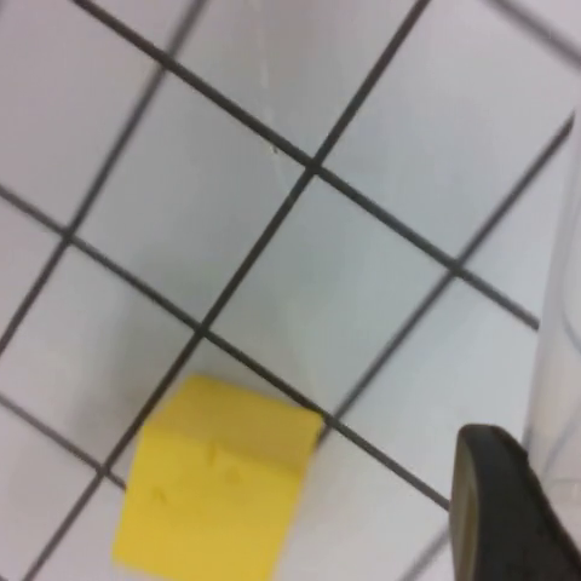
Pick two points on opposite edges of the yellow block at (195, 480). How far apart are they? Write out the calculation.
Actual size ≈ 3.7 cm
Endpoints: (133, 462), (294, 510)
Apparent size = sqrt((294 - 133)^2 + (510 - 462)^2) = 168 px
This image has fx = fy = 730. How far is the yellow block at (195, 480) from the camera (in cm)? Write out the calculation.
Depth = focal length * actual size / apparent size = 730 * 3.7 / 168 = 16.1 cm
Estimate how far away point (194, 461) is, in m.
0.160
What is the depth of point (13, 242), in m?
0.196
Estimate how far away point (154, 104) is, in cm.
18.2
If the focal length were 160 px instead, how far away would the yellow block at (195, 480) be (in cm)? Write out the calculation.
Depth = focal length * actual size / apparent size = 160 * 3.7 / 168 = 3.5 cm
